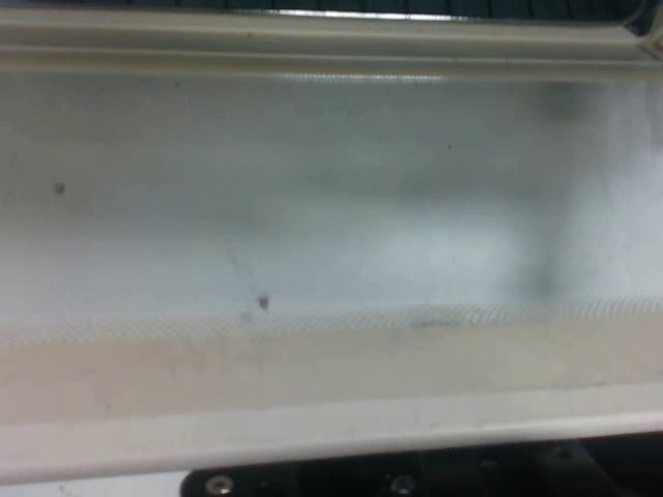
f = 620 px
The spot at pixel <567, 284> and the oven door near <333, 206> sit about 14 cm from each other.
A string stretched from the spot at pixel <332, 96> to the spot at pixel <424, 311> would measure 14 cm.
From the look of it, the oven door near <333, 206> is 35 cm from the camera.
Along the camera's viewing axis, the spot at pixel <530, 62> is 35 cm out.
Seen from the camera, the spot at pixel <89, 125> lies at a depth of 34 cm.
The spot at pixel <136, 299> has a depth from the camera of 32 cm.
Relative to the camera, the spot at pixel <424, 311> sits at a depth of 34 cm.
